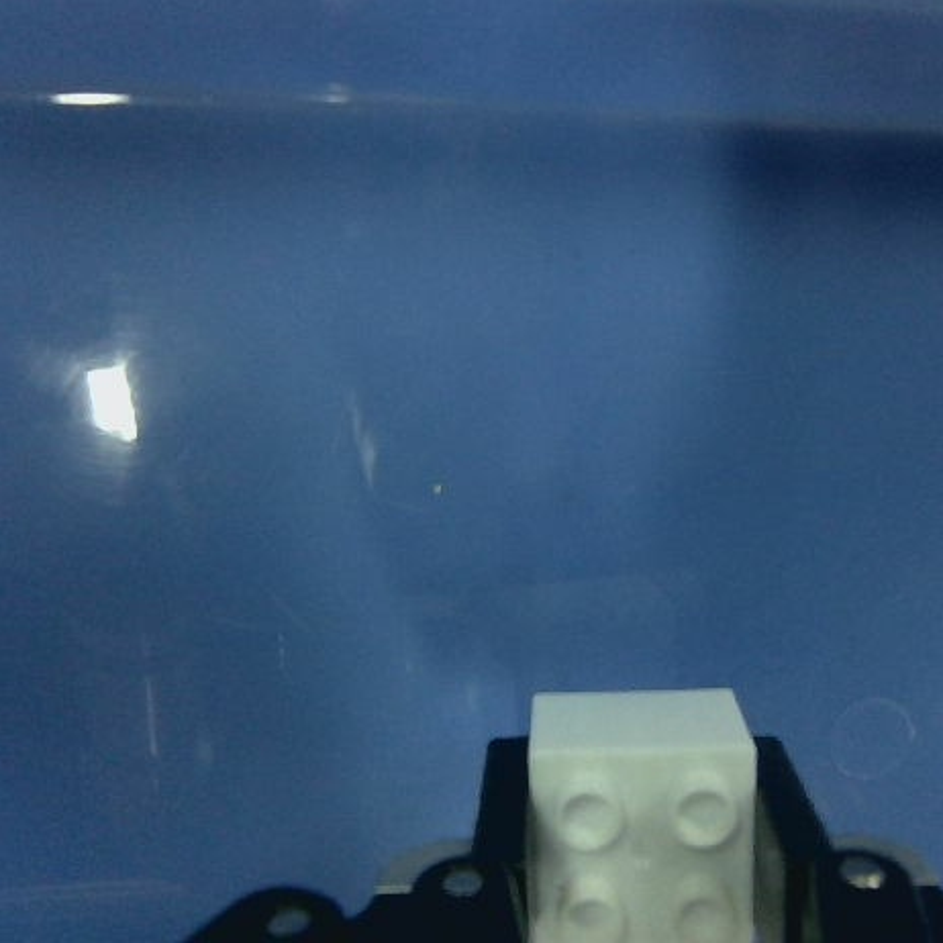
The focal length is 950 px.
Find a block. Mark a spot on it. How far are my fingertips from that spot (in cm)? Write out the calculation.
Where the fingertips would meet: at (631, 796), depth: about 16.0 cm
Block: at (641, 774), depth: about 13.4 cm
Ahead = object depth - fingertip depth = 13.4 - 16.0 = -2.6 cm
Right of the fingertips: about -0.1 cm
Down from the fingertips: about -1.2 cm
Distance = sqrt(ahead^2 + right^2 + down^2) = sqrt((-2.6)^2 + (-0.1)^2 + (-1.2)^2) = 2.9 cm
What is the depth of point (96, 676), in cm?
15.7
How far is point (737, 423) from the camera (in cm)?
16.1
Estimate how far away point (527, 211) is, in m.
0.150
